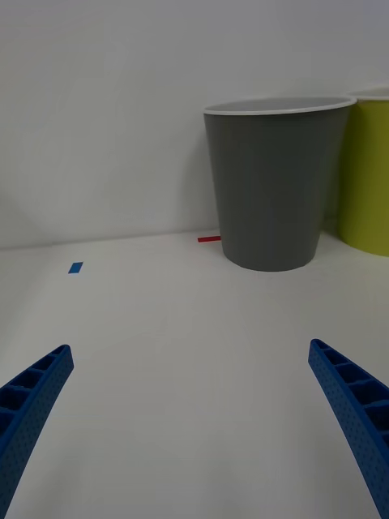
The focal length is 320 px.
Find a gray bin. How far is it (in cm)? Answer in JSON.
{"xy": [271, 177], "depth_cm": 40.4}
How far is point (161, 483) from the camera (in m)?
0.241
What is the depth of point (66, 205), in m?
0.601
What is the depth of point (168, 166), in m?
0.575
